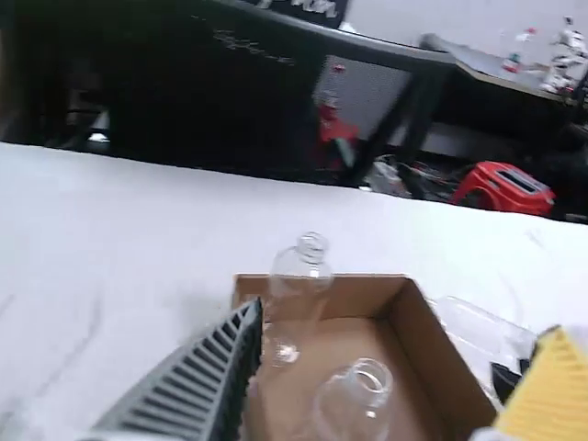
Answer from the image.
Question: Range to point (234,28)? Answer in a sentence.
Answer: The depth of point (234,28) is 466 millimetres.

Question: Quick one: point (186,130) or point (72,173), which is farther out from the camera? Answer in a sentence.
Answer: Of point (72,173) and point (186,130), the camera is farther from point (186,130).

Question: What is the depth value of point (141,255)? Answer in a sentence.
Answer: From where the picture was taken, point (141,255) is about 365 millimetres away.

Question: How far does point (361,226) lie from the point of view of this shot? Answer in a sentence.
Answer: In camera coordinates, point (361,226) has a depth of 490 millimetres.

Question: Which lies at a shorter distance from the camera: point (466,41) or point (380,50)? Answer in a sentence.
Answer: Of point (466,41) and point (380,50), the one in front from the camera's view is point (380,50).

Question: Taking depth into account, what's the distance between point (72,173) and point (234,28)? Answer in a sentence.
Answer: The actual distance between point (72,173) and point (234,28) is close to 234 millimetres.

